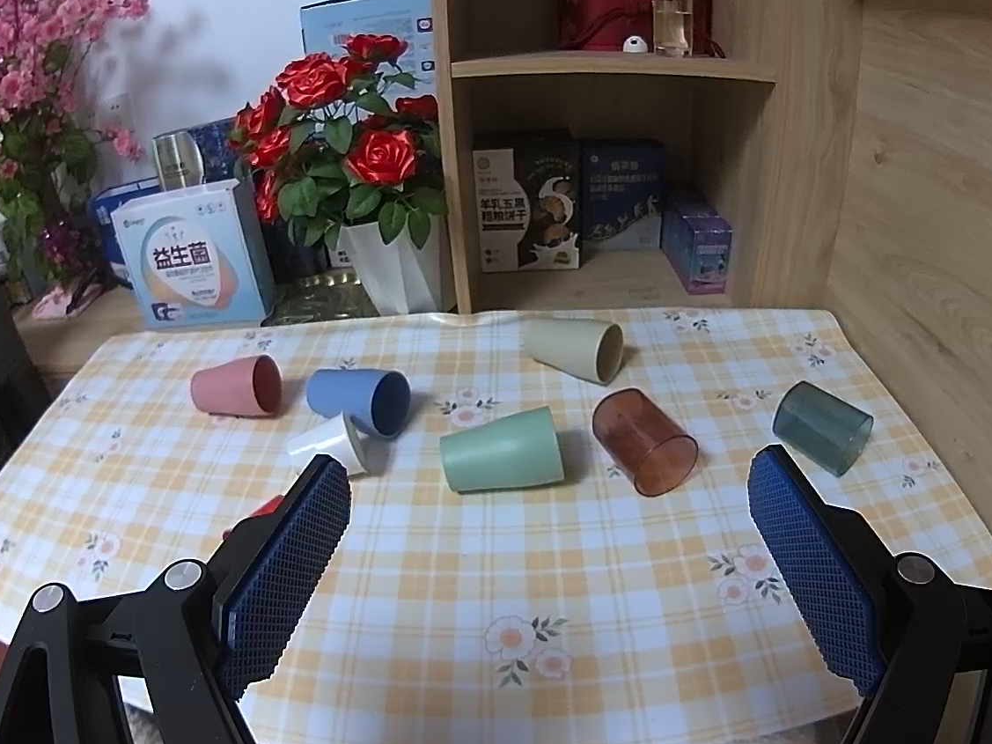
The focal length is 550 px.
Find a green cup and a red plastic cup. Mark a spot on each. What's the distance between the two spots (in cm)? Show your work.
Green cup: pixel (506, 453), depth ~ 46.5 cm
Red plastic cup: pixel (648, 445), depth ~ 45.4 cm
Gap in the image plane ~ 12.3 cm
Depth gap = 46.5 - 45.4 = 1.1 cm
Straight-line distance = sqrt(gap in the image plane**2 + depth gap**2) = sqrt(12.3**2 + 1.1**2) = 12.3 cm
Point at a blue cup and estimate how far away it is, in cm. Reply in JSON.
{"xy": [374, 398], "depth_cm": 54.8}
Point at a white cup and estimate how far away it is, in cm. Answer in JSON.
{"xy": [334, 438], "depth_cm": 47.4}
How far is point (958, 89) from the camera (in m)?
0.405
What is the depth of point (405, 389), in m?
0.570
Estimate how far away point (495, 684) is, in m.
0.324
